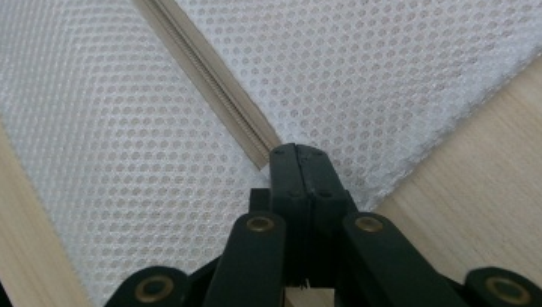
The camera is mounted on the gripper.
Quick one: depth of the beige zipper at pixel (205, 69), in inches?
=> 4.9
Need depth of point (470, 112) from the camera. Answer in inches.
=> 4.2
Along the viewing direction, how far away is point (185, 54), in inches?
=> 5.0
